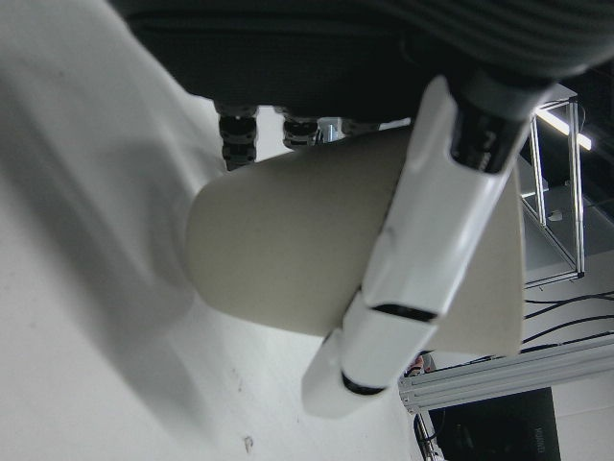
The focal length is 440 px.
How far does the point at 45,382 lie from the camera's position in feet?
0.33

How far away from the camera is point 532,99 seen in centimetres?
6.9

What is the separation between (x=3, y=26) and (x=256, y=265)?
9.2 centimetres

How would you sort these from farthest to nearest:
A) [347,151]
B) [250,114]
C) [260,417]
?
[260,417]
[250,114]
[347,151]

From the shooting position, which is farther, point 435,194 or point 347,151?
point 347,151

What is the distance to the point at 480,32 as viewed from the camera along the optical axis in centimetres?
6.0

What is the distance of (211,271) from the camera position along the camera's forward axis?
0.14m

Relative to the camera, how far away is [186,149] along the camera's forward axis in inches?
8.16

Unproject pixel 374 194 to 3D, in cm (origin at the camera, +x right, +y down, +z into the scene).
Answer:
(1.6, -0.8, 10.9)

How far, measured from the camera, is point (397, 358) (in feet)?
0.32

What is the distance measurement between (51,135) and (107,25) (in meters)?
0.07

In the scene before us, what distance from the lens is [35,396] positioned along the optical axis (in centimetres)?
9.7

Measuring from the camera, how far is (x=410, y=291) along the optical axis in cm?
8.7

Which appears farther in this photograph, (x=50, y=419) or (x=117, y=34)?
(x=117, y=34)

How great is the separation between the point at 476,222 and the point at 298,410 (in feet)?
0.70

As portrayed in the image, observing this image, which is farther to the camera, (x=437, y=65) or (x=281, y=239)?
(x=281, y=239)

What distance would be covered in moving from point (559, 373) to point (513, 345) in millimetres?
745

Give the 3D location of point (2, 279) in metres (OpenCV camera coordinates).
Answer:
(-0.067, 0.011, 0.097)

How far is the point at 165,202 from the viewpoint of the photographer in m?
0.17

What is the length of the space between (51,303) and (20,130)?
4.5 cm

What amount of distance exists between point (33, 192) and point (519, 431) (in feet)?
4.59

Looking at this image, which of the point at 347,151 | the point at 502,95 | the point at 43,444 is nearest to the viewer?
the point at 502,95

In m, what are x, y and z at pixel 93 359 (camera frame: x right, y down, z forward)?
(-0.056, 0.034, 0.116)
